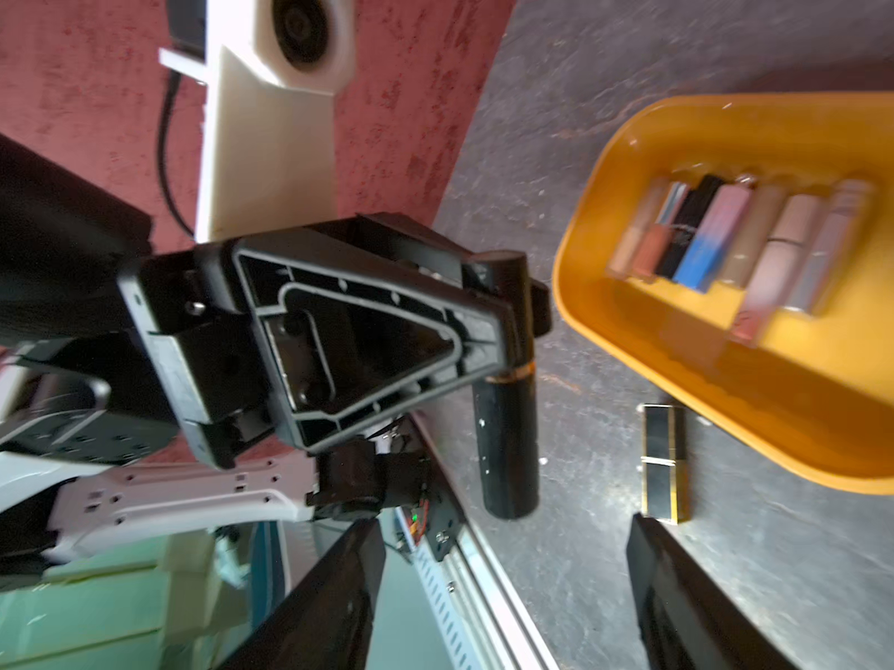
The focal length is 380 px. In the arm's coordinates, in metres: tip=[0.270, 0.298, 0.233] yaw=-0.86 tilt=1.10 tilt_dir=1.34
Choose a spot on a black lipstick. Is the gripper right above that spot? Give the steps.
Black lipstick: at (505, 442)
Going straight down, the gripper lands at: (775, 503)
Gap right in the image ~ -0.007 m
Gap up in the image ~ 0.024 m
Image right, in the arm's axes = (cos(yaw), sin(yaw)) = (cos(-0.86), sin(-0.86)) = (0.652, -0.758)
Image up, in the arm's axes = (-sin(yaw), cos(yaw)) = (0.758, 0.652)
Move = gap right * image right + gap up * image up = -0.007 * (0.652, -0.758) + 0.024 * (0.758, 0.652) = (0.014, 0.021) m
Goal = tip + move = (0.270, 0.298) + (0.014, 0.021) = (0.284, 0.319) m
Distance to move = sqrt(0.014**2 + 0.021**2) = 0.025 m
Lined up (within 0.02 m)? 0.025 >= 0.02, so no
